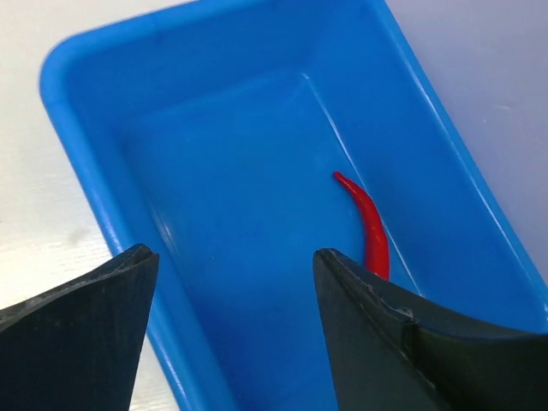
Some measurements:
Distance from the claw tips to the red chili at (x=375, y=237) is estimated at 29.5 centimetres.
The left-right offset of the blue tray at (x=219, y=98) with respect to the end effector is 2.2 centimetres to the left.
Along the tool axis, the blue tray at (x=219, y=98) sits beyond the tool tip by 28.4 centimetres.
